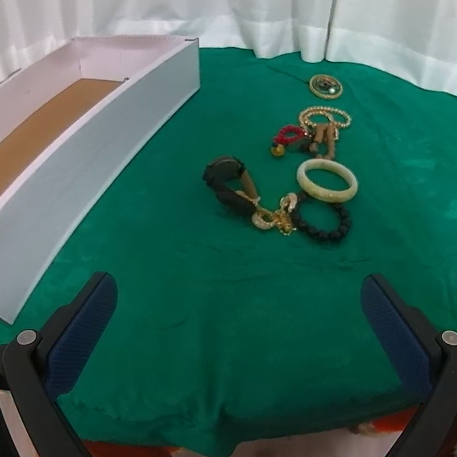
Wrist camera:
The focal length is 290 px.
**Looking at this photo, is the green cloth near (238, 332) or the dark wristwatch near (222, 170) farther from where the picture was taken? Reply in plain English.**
Of the green cloth near (238, 332) and the dark wristwatch near (222, 170), the one farther from the camera is the dark wristwatch.

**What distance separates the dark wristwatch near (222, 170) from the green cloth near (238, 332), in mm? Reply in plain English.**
In the real scene, the dark wristwatch near (222, 170) and the green cloth near (238, 332) are separated by 178 mm, point to point.

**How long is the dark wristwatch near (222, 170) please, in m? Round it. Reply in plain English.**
The object referred to as the dark wristwatch near (222, 170) is roughly 0.08 m long.

